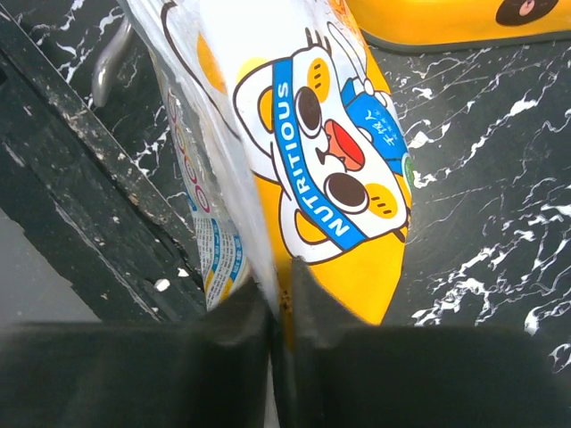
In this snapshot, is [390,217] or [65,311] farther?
[65,311]

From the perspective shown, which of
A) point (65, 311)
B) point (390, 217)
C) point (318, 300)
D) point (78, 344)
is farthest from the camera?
point (65, 311)

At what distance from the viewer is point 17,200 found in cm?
39.2

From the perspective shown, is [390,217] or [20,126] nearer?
[390,217]

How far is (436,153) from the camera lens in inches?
14.54

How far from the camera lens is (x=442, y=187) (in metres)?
0.374

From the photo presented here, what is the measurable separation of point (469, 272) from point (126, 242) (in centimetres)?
38.8

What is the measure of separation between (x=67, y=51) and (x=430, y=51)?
0.380m

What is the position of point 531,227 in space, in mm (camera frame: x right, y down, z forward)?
(267, 11, 377)

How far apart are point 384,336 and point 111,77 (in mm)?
374

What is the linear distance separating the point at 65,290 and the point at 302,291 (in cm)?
40.7

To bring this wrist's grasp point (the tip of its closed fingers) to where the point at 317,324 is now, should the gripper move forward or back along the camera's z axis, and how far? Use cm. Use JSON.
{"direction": "back", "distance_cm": 7.2}

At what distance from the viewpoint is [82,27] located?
0.363m

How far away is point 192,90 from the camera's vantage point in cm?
11.7

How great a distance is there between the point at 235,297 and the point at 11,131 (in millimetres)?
426

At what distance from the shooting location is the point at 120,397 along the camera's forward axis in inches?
1.15

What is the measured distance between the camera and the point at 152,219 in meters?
0.396

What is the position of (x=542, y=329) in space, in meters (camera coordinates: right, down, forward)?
(0.291, 0.127, 0.392)

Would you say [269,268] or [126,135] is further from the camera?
[126,135]

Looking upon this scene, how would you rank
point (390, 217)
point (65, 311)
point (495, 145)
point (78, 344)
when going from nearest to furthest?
point (78, 344) < point (390, 217) < point (495, 145) < point (65, 311)

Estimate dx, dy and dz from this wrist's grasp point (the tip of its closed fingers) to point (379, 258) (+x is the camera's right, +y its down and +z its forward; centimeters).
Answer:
(4.8, 0.1, 2.6)

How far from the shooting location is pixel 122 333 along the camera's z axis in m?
0.033

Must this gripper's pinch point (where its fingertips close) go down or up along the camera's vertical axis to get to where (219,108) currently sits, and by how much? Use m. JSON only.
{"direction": "up", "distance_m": 0.058}

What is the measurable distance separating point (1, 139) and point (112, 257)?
0.178m

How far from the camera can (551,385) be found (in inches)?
1.18

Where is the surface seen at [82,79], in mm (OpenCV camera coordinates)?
(-218, -148, 371)

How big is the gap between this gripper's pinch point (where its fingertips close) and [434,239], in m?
0.286
